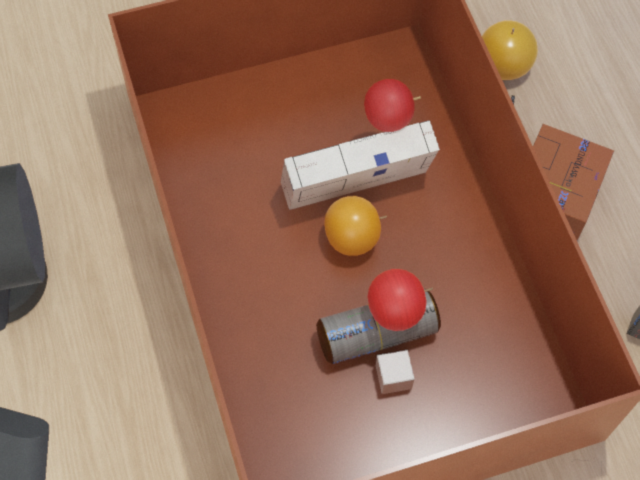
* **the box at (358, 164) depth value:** 1.29 m
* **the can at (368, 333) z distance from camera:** 1.24 m
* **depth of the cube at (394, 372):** 1.24 m
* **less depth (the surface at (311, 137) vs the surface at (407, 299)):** the surface at (407, 299)
